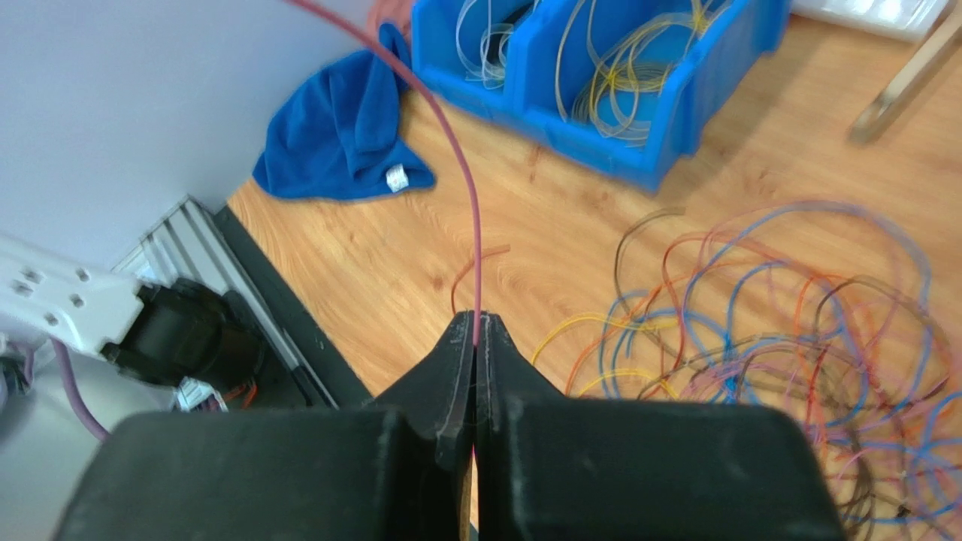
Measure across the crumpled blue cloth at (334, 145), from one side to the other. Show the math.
Actual span ≈ 16.2 cm
Opposite edges: (313, 74), (351, 200)
Span in pixels = √((351 - 313)² + (200 - 74)²) = 132 px
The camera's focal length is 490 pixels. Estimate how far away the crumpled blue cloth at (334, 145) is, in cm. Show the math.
Distance = focal length · actual span / span in pixels = 490 · 16.2 / 132 = 60.1 cm
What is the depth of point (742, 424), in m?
0.033
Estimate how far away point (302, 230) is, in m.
0.576
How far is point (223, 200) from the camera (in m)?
0.717
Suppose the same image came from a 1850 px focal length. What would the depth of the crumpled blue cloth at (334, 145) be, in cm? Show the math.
Distance = focal length · actual span / span in pixels = 1850 · 16.2 / 132 = 227.0 cm
